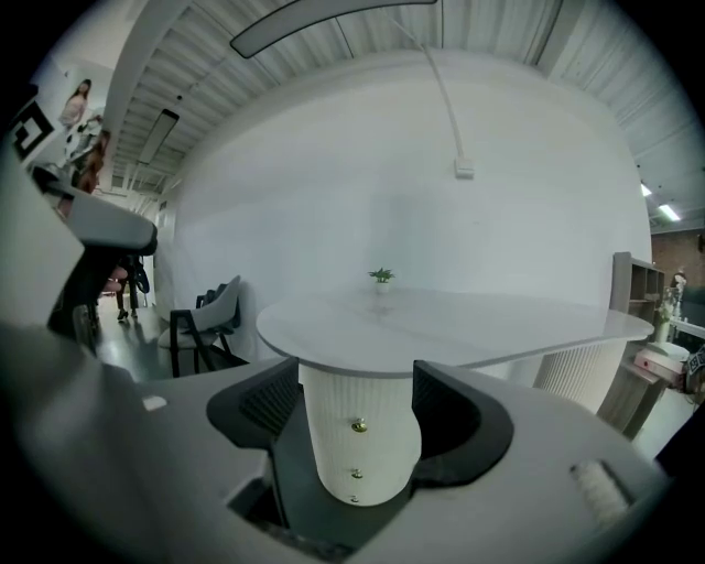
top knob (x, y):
[358, 424]
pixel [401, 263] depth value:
28.5in.
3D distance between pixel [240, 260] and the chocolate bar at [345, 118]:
Not in view.
